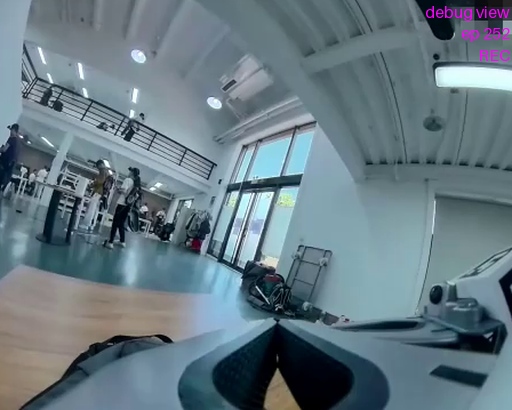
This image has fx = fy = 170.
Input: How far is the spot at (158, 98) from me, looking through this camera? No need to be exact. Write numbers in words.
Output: Five hundred forty-four centimetres.
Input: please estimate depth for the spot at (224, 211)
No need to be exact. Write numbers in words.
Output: Five hundred eighty-four centimetres.
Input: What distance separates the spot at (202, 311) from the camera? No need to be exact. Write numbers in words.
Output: Seventy-four centimetres.
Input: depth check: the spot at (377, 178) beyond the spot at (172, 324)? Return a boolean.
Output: True
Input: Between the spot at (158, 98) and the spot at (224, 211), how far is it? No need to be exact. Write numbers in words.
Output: Four hundred seventy-two centimetres.
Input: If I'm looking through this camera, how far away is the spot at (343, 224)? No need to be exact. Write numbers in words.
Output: Two hundred fifty-seven centimetres.
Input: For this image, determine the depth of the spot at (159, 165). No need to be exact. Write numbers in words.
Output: Five hundred eighty-six centimetres.
